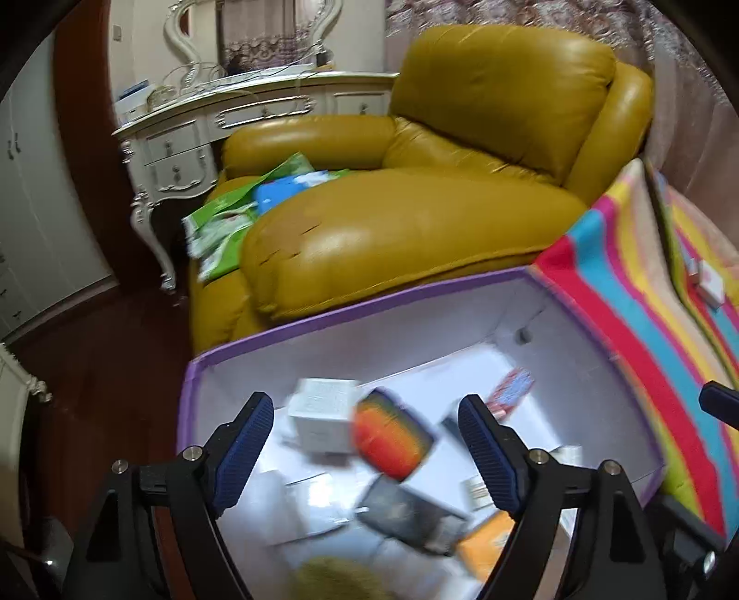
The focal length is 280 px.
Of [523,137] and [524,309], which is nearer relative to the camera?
[524,309]

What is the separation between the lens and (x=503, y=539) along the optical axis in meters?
0.149

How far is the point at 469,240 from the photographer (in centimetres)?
23.3

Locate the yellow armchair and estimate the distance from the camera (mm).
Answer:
[416, 231], 218 mm

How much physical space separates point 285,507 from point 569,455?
244 millimetres

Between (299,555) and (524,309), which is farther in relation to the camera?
(524,309)

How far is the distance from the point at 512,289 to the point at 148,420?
3.191 ft

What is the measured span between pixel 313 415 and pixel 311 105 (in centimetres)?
101.7

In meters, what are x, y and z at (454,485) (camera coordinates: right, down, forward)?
(0.076, 0.147, 0.209)

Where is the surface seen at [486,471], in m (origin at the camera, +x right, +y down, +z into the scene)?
(0.039, 0.051, 0.079)

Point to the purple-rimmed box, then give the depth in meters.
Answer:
(351, 318), 0.199 meters

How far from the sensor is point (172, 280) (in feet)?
3.071

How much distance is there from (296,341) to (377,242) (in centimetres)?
9.1

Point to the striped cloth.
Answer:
(647,295)

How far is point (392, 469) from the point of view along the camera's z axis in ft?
0.659

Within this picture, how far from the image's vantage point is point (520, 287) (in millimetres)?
242

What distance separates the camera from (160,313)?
940 mm

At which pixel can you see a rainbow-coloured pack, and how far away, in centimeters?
(393, 439), 20.7 centimeters

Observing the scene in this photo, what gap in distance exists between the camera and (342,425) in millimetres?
178

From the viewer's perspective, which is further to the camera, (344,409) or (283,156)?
(283,156)

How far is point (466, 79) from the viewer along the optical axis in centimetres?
44.7
